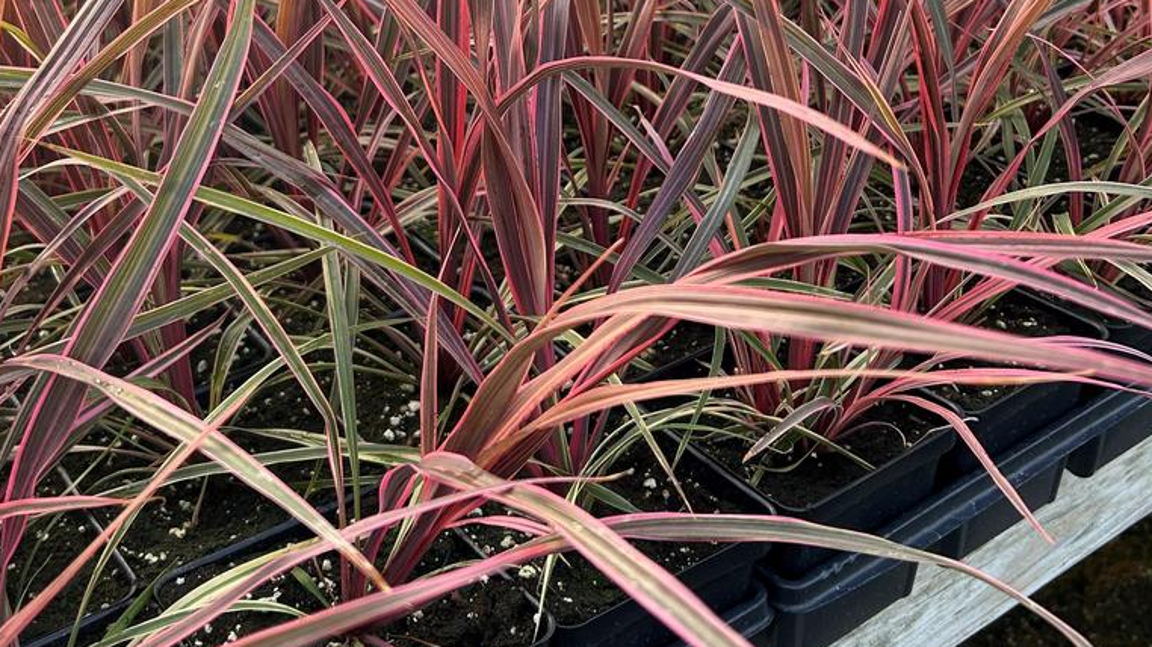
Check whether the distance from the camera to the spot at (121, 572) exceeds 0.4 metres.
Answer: yes
